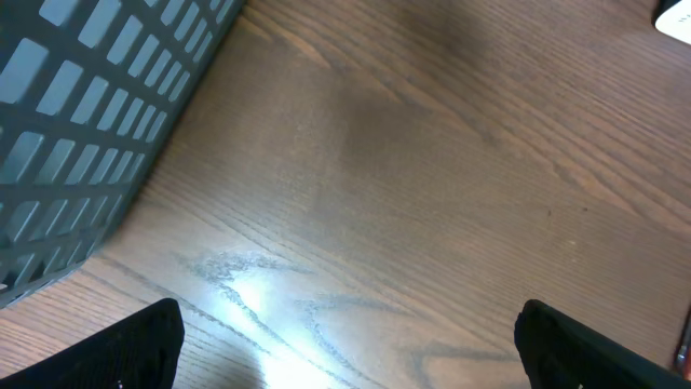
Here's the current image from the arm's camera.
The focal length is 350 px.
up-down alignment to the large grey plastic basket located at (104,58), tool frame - Up: 5.7 cm.
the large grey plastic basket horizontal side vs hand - Left.
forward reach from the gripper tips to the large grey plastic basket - 11.8 cm.
